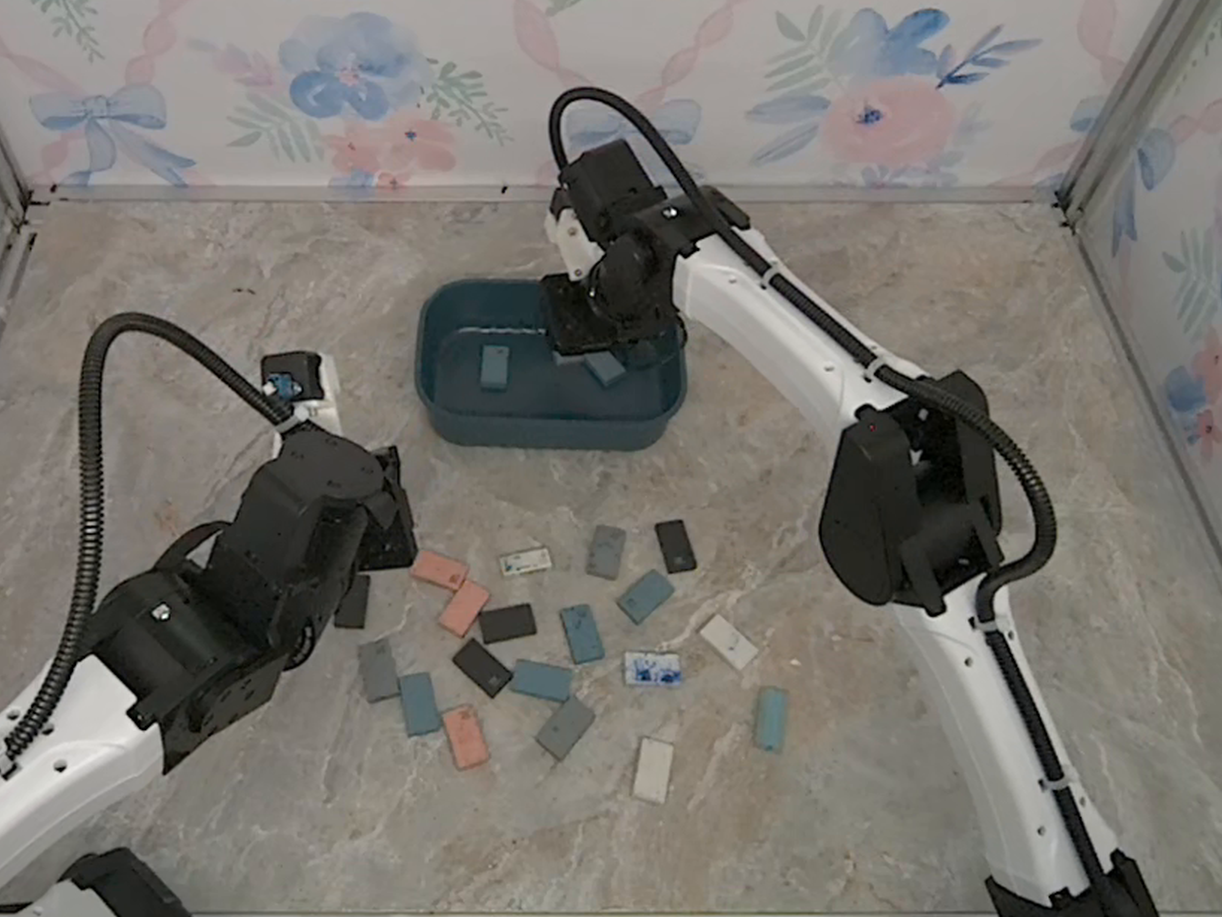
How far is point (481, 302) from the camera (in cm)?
106.9
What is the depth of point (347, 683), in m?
0.89
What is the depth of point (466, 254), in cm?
117.4
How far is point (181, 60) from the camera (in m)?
1.12
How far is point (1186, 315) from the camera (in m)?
1.09
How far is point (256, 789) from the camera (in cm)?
84.2
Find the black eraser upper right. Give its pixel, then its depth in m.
(672, 539), 0.965 m
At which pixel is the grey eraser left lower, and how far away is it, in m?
(378, 660), 0.900 m
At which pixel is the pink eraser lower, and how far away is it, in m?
(462, 611), 0.922 m
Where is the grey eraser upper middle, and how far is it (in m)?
(605, 560), 0.950 m
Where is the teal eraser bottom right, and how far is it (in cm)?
(771, 704), 87.2 cm
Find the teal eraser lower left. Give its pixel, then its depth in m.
(420, 693), 0.885 m
